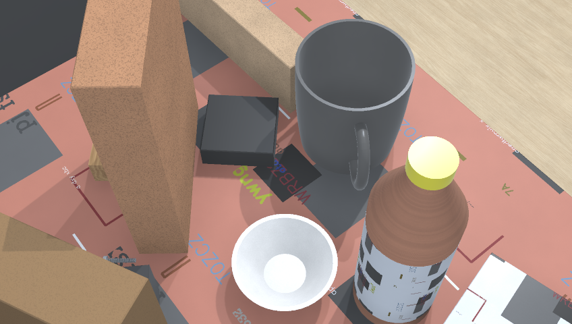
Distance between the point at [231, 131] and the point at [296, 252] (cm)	12.8
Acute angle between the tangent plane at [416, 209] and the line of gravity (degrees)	27
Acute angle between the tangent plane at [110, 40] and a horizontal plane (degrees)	0
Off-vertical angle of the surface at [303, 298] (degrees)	40
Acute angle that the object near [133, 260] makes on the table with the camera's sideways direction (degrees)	0
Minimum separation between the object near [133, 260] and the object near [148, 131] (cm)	0.6
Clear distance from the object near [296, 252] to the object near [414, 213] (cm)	1.5
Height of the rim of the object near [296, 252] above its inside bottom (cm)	2.5
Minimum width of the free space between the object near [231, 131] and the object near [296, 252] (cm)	6.5
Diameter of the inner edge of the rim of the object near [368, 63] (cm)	9.4
